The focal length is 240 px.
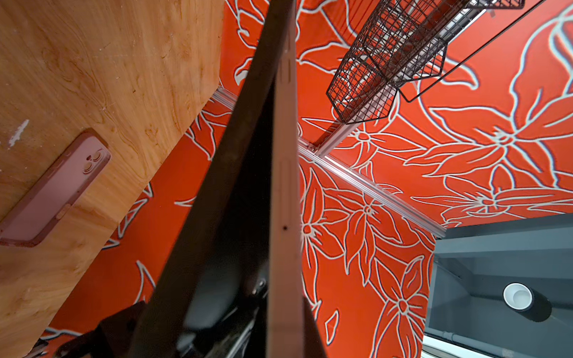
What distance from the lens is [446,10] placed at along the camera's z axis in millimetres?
375

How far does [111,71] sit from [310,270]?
25.86 inches

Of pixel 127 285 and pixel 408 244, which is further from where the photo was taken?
pixel 408 244

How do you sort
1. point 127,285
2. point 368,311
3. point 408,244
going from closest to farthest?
point 127,285
point 368,311
point 408,244

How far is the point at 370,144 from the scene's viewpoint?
2.328ft

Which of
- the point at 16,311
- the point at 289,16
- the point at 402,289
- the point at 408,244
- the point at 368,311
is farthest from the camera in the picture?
the point at 408,244

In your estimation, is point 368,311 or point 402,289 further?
point 402,289

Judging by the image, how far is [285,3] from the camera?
0.271 feet

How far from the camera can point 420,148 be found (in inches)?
25.29

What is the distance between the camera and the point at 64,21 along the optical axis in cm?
21.3

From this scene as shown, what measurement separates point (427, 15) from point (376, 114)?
226mm

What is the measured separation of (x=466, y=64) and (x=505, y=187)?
0.371m

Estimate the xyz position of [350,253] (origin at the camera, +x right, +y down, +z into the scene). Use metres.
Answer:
(0.208, 0.225, 0.795)

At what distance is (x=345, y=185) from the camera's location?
865mm

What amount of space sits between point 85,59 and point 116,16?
58 millimetres

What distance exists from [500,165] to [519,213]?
0.203 meters

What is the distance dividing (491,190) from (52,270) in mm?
976

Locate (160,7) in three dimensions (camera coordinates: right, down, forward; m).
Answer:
(-0.175, -0.223, 0.322)

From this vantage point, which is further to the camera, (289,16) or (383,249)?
(383,249)

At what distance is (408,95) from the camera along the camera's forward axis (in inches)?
20.74

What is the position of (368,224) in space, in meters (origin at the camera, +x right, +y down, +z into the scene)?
(0.283, 0.145, 0.847)

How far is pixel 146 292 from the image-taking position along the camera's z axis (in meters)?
0.597

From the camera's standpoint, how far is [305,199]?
0.803 m
